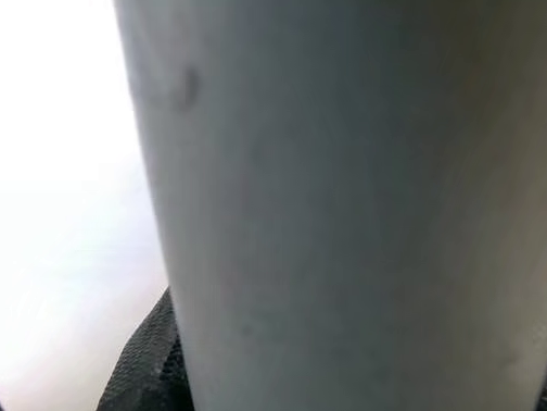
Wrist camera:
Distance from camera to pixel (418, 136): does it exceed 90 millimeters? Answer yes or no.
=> no
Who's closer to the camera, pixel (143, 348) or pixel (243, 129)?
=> pixel (243, 129)
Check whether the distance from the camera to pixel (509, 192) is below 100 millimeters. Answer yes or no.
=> yes
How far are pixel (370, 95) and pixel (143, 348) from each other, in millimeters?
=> ~52 millimeters
